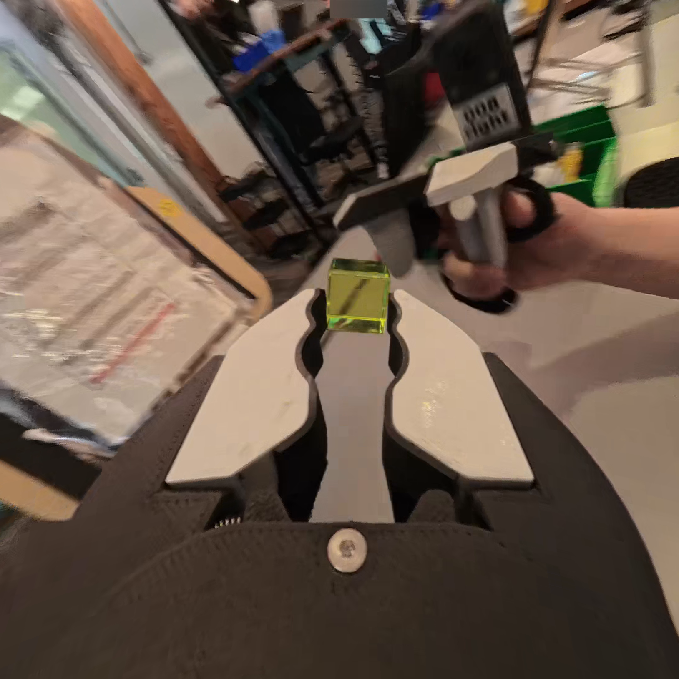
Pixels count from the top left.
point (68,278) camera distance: 37.4 centimetres
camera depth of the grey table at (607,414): 29.1 centimetres
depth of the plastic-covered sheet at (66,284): 37.2 centimetres
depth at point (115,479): 6.7 centimetres
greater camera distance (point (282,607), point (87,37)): point (87,37)
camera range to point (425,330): 10.2 centimetres
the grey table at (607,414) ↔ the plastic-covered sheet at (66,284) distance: 55.0 centimetres
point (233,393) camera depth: 8.3 centimetres
